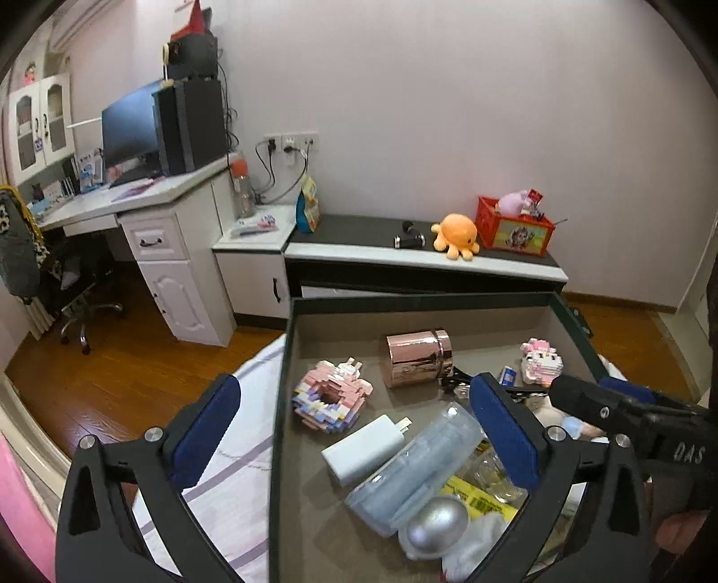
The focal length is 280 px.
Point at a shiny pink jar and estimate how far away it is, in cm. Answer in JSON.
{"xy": [420, 357], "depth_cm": 20.7}
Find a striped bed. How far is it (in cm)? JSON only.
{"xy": [234, 471], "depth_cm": 16.5}
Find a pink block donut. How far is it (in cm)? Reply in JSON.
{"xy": [330, 399], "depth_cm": 20.3}
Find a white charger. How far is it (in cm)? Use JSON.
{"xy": [366, 449], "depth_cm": 14.9}
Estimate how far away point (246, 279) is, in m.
1.065
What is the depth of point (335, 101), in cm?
93.0
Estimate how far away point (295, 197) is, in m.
1.212
